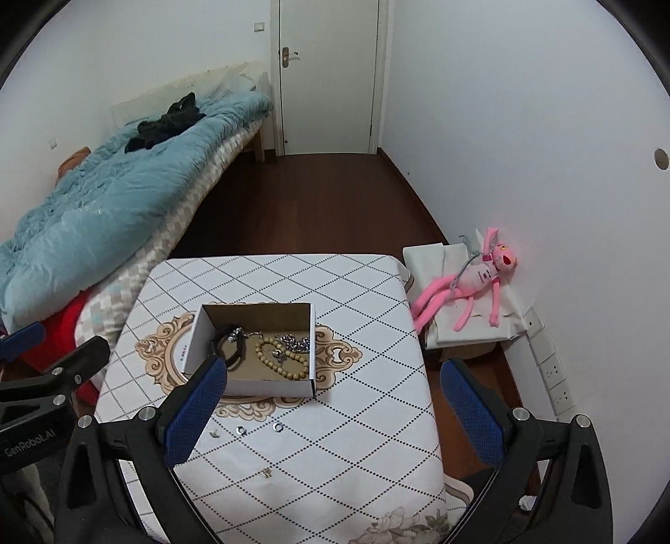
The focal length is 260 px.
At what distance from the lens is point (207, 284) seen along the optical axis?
48.7cm

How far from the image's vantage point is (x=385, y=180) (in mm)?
1836

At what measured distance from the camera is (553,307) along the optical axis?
21.13 inches

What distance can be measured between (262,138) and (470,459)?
101.13 inches

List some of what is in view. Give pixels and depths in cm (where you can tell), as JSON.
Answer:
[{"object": "pink plush toy", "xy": [468, 285], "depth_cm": 78.5}, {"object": "closed door", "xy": [331, 75], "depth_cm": 160.9}, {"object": "patterned table", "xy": [355, 293], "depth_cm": 48.0}, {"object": "bed", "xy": [104, 197]}, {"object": "silver chain", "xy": [295, 341]}, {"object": "open white cardboard box", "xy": [194, 339], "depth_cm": 33.1}]

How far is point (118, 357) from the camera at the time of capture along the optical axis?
352 mm

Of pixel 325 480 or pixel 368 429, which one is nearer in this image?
pixel 325 480

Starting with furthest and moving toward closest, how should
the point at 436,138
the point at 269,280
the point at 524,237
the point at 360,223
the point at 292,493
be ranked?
the point at 360,223
the point at 436,138
the point at 524,237
the point at 269,280
the point at 292,493

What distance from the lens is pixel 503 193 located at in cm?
72.1

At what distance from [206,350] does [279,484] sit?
9.07 inches

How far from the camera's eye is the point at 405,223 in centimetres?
144.6

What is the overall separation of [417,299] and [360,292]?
36.9 cm

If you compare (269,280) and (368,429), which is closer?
(368,429)

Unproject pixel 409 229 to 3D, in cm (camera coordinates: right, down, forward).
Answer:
(43.4, -31.1, 140.7)

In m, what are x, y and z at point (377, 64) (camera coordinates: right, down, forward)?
(0.366, -1.817, 1.533)

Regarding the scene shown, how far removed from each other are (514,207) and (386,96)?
5.573 ft

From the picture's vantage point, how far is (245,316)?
387 millimetres

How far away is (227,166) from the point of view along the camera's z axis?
3.624 feet
